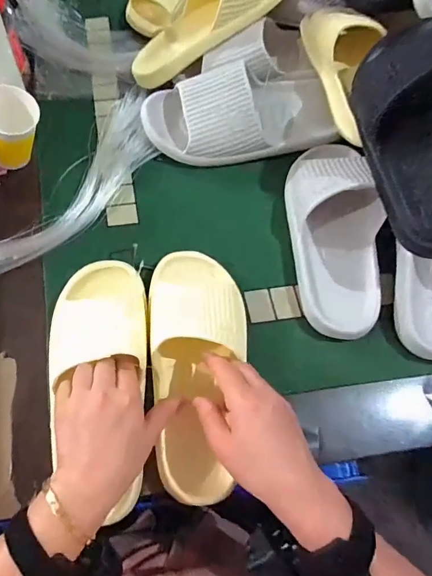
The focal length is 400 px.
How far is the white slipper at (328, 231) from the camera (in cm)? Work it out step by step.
Edge pixels: (323, 145), (352, 340)
Real size parallel to the image plane ≈ 23.0 cm
Apparent size = √((352 - 323)² + (340 - 145)²) = 197 px
Depth = focal length · real size / apparent size = 400 · 23.0 / 197 = 46.7 cm
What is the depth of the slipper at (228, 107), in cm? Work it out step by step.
Edge pixels: (145, 131), (325, 94)
Real size parallel to the image plane ≈ 24.2 cm
Apparent size = √((325 - 145)² + (131 - 94)²) = 184 px
Depth = focal length · real size / apparent size = 400 · 24.2 / 184 = 52.6 cm
